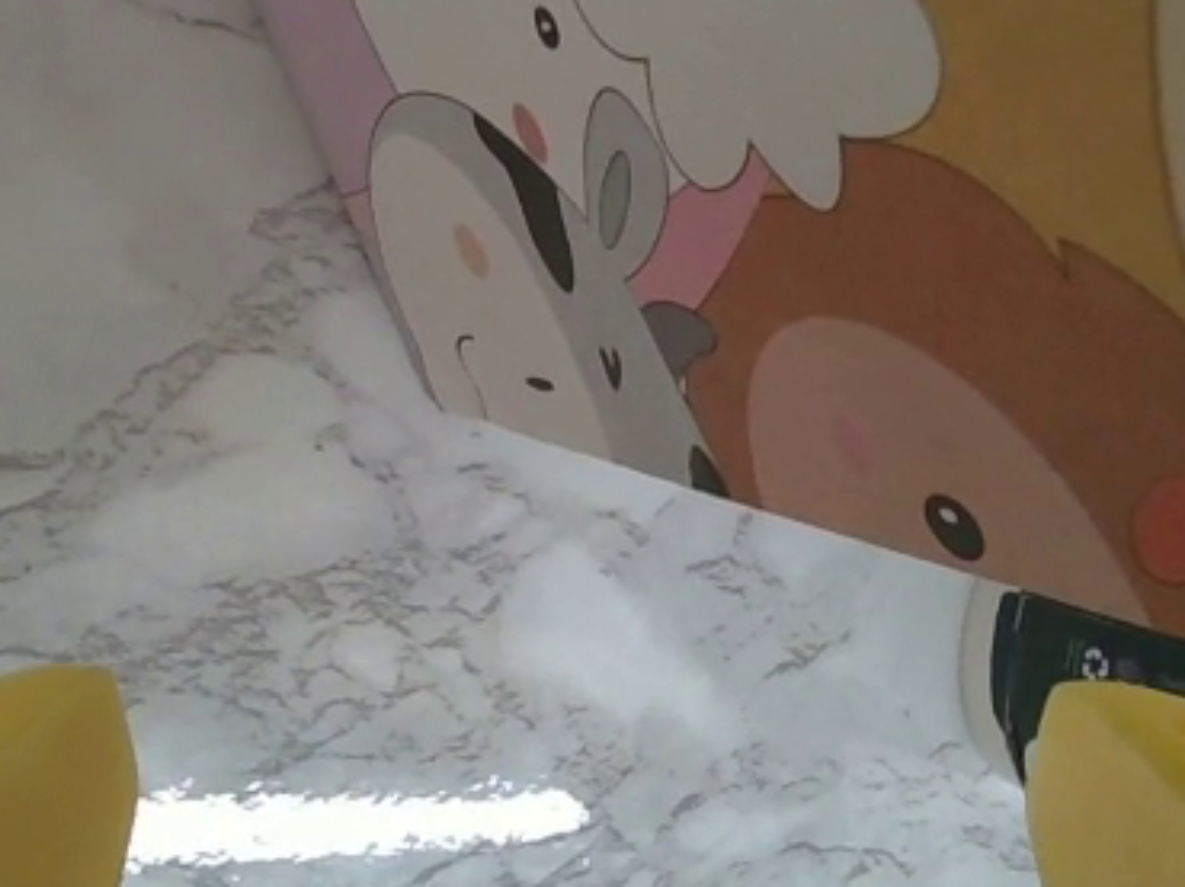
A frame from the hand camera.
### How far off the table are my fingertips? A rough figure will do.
66mm

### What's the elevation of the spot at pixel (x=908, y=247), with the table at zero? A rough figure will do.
90mm

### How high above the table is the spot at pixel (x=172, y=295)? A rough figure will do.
0mm

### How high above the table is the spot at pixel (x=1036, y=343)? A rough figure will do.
97mm

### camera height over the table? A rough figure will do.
145mm

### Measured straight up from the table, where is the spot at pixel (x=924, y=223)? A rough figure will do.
92mm

